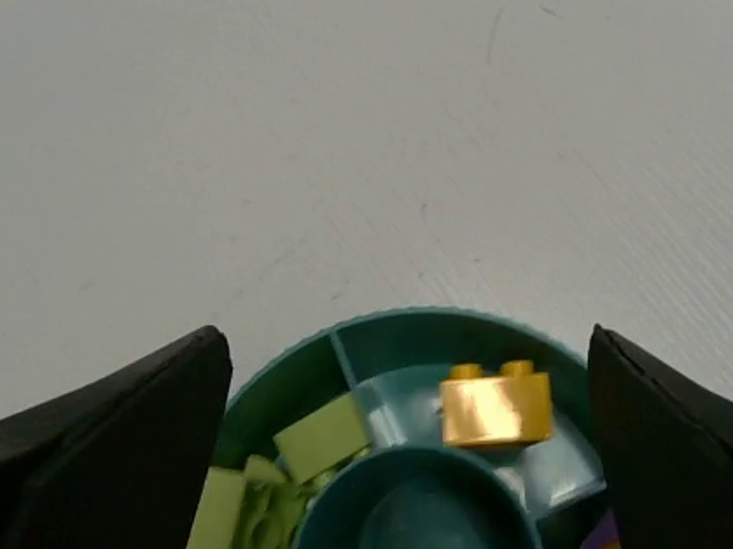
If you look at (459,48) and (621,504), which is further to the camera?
(459,48)

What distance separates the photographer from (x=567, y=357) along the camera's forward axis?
19.8cm

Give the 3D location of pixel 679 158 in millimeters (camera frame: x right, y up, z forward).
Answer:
(150, 56, 314)

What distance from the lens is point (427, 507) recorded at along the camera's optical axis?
0.186m

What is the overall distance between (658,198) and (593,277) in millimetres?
51

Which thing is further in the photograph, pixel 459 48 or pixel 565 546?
pixel 459 48

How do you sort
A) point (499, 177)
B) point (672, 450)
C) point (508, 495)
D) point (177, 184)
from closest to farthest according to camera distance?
point (672, 450), point (508, 495), point (499, 177), point (177, 184)

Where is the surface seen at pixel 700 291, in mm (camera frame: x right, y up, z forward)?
(148, -7, 291)

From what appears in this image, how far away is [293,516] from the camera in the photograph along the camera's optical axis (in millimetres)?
214

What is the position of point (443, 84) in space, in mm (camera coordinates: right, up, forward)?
(40, 97, 348)

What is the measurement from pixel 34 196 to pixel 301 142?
0.453ft

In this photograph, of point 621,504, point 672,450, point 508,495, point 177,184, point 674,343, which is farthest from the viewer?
point 177,184

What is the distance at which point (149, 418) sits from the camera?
0.378 feet

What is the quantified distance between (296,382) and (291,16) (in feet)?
0.773

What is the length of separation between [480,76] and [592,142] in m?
0.067

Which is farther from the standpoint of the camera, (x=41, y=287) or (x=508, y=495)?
(x=41, y=287)

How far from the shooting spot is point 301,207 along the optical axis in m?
0.336

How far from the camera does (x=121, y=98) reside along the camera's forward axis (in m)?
0.374

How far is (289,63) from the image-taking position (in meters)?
0.366

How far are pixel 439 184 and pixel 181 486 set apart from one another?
22.6 cm

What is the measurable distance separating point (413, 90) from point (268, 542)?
0.763ft

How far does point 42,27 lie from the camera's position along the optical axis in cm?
40.0

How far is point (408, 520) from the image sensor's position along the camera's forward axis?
18.7 cm
